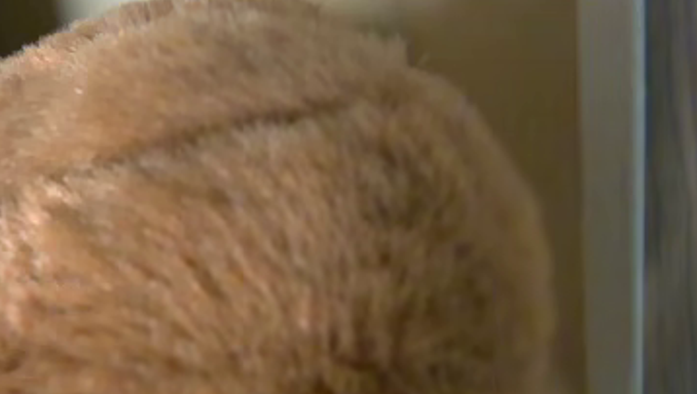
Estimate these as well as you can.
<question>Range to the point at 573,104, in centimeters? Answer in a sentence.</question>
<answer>The camera is separated from the point at 573,104 by 10.9 cm.</answer>
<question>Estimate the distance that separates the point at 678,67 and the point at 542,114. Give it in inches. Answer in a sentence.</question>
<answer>Going straight from the point at 678,67 to the point at 542,114 covers 1.0 in.</answer>
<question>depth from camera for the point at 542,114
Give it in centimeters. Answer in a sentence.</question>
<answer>The point at 542,114 is at a depth of 11.8 cm.</answer>
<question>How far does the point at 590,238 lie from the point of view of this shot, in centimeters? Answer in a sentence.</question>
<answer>From where the picture was taken, the point at 590,238 is about 11.3 cm away.</answer>
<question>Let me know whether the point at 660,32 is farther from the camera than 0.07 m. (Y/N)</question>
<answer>Y</answer>
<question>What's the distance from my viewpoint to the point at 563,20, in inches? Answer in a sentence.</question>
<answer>Looking through the camera, the point at 563,20 is about 4.2 in away.</answer>
